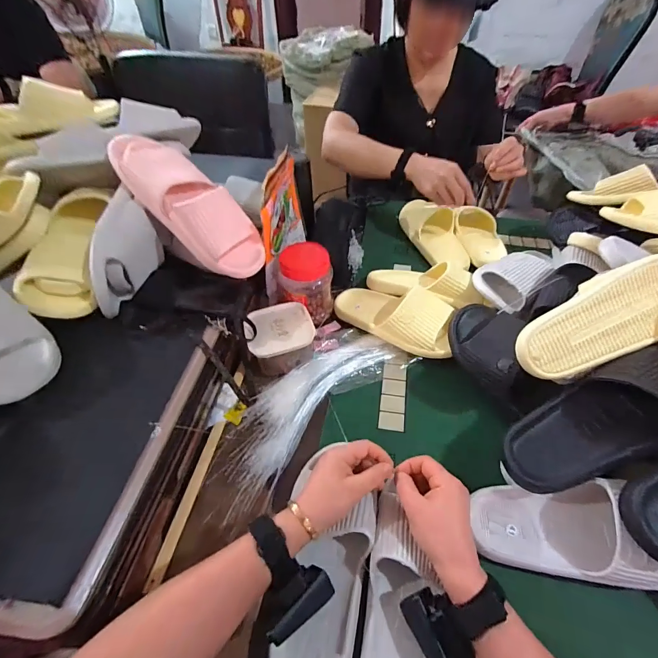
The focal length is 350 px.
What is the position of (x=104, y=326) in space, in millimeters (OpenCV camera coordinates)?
(-319, -4, 525)

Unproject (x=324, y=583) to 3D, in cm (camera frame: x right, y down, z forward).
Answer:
(-0.3, 25.6, 35.8)

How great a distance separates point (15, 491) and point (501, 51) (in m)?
2.935

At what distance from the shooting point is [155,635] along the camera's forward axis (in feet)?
0.993

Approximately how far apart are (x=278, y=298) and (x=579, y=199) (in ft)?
2.149

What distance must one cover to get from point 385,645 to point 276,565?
143 millimetres

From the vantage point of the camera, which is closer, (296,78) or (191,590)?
(191,590)

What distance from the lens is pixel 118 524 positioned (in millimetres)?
374

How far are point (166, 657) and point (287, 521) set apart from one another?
13.6 cm

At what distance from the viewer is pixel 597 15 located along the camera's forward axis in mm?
1792

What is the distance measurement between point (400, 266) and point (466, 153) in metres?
0.445

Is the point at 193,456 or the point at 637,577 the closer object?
the point at 637,577

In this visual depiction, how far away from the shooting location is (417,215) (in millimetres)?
846

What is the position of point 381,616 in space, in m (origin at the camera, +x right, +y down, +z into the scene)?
(0.055, 0.300, 0.367)

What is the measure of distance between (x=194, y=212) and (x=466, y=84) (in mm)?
802

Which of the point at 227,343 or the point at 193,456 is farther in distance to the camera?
the point at 227,343

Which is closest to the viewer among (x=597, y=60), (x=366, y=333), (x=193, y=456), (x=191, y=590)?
(x=191, y=590)

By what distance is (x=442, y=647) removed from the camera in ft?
1.049

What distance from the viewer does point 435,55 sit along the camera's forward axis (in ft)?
2.975

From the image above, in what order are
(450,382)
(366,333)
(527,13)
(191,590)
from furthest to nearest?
(527,13)
(366,333)
(450,382)
(191,590)

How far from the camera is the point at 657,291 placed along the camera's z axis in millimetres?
426

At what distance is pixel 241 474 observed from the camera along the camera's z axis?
0.495 meters

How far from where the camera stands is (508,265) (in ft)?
2.035
